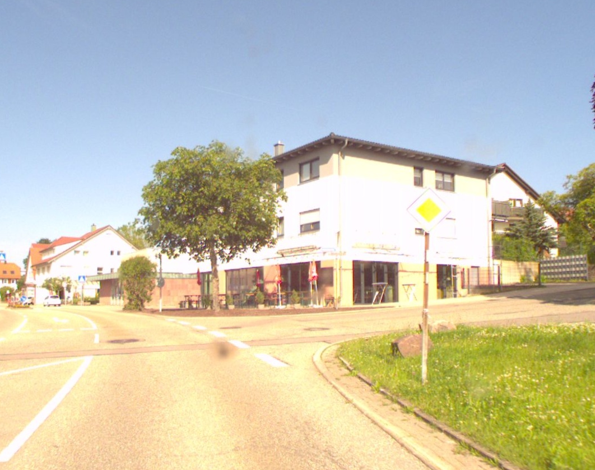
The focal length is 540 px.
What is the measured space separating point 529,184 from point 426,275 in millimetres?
35769

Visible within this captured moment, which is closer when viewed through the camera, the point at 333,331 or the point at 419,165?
the point at 333,331

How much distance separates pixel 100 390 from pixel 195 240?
741 inches

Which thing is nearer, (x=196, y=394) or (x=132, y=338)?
(x=196, y=394)

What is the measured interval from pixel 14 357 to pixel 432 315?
567 inches

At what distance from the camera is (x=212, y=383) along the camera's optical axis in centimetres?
808

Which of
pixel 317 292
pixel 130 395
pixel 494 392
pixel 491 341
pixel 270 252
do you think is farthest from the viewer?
pixel 270 252

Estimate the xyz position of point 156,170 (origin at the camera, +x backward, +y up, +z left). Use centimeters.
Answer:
(-2573, 310, 697)

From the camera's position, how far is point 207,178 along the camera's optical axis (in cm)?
2742

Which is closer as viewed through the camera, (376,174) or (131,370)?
(131,370)

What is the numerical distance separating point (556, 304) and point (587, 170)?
21061mm

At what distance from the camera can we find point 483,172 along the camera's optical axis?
38.1 meters

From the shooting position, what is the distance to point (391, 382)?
7166 millimetres

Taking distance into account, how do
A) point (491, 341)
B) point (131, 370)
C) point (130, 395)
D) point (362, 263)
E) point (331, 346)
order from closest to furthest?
point (130, 395) → point (131, 370) → point (491, 341) → point (331, 346) → point (362, 263)

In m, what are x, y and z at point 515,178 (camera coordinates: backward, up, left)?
(-64.56, 5.77, -23.01)

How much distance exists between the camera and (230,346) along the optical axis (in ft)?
43.6

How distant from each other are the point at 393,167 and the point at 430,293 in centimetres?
776

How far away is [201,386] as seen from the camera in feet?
26.2

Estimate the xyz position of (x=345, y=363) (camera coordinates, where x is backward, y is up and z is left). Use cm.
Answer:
(-943, -220, -76)

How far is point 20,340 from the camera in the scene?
15388 millimetres

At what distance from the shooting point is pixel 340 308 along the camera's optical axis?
82.8 feet

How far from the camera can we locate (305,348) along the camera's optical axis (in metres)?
12.7

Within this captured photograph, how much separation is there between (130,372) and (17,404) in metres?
2.74
